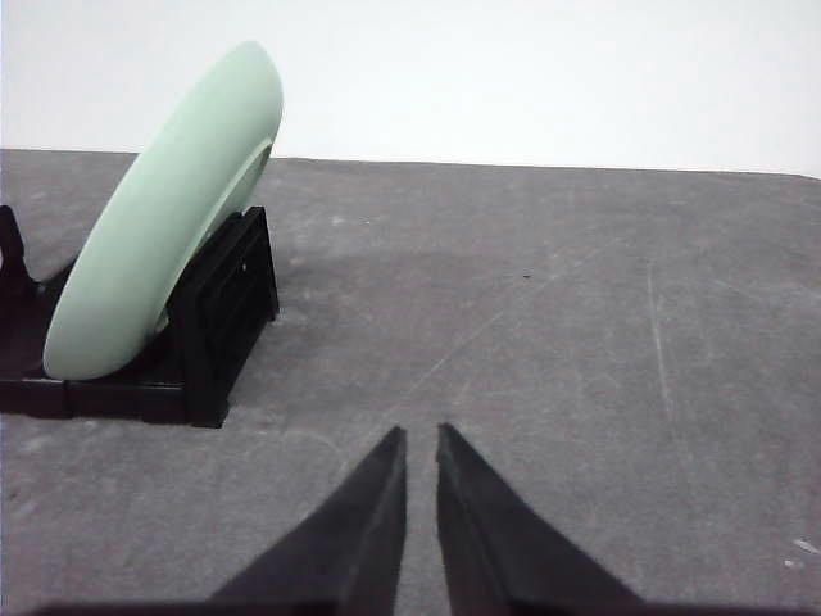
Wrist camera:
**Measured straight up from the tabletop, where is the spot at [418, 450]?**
It's 0.0 in up.

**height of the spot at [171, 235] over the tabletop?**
It's 4.6 in up.

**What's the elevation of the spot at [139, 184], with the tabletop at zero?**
Its height is 5.5 in.

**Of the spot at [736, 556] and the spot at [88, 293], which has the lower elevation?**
It's the spot at [736, 556].

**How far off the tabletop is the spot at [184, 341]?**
It's 2.1 in up.

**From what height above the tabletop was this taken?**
It's 8.5 in up.

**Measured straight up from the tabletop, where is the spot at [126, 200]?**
It's 5.3 in up.

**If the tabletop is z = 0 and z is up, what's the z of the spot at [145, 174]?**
It's 5.6 in up.

